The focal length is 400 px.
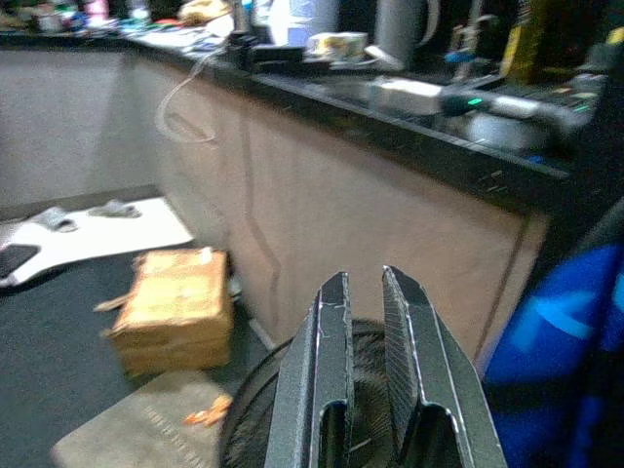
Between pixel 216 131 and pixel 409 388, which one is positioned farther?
pixel 216 131

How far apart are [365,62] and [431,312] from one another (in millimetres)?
927

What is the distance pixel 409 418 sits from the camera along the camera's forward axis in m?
0.070

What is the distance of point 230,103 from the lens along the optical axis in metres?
1.030

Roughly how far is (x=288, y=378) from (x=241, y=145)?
101.8cm

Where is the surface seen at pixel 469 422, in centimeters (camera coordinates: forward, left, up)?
(6.5, -2.5, -3.1)

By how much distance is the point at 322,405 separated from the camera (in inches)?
2.63

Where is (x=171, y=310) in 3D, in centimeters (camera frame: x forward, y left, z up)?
(101.9, 37.0, -20.1)

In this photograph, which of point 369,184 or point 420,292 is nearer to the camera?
point 420,292

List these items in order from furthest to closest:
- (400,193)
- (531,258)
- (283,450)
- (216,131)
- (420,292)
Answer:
1. (216,131)
2. (400,193)
3. (531,258)
4. (420,292)
5. (283,450)

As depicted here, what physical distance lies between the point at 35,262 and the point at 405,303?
1682 millimetres

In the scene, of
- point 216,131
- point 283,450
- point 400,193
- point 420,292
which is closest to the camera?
point 283,450

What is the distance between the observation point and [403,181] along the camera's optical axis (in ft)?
1.920

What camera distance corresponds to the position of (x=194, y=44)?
1.124 metres

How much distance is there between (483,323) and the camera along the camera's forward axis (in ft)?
1.748

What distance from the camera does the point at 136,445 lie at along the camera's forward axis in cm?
90.7

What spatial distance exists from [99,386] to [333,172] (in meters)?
0.824

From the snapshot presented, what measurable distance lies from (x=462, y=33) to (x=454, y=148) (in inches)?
20.54

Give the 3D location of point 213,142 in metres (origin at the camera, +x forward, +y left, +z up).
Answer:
(1.198, 0.308, 0.268)

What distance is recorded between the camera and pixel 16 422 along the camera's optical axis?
93.4 cm

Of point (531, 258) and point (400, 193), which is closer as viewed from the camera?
point (531, 258)

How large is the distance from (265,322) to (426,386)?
1.182 metres

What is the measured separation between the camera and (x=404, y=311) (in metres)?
0.084
